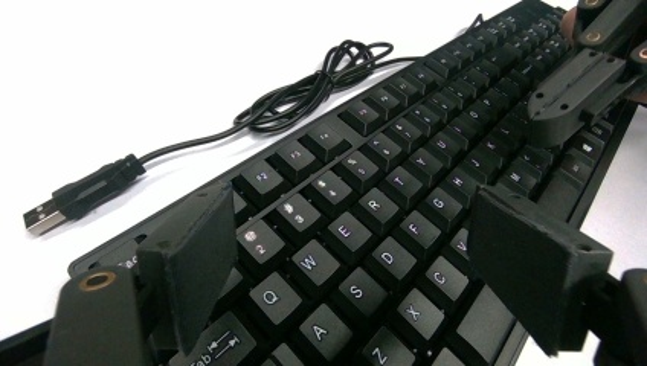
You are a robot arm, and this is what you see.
Depth estimate for the USB plug, please.

The camera is 0.128 m from the USB plug.

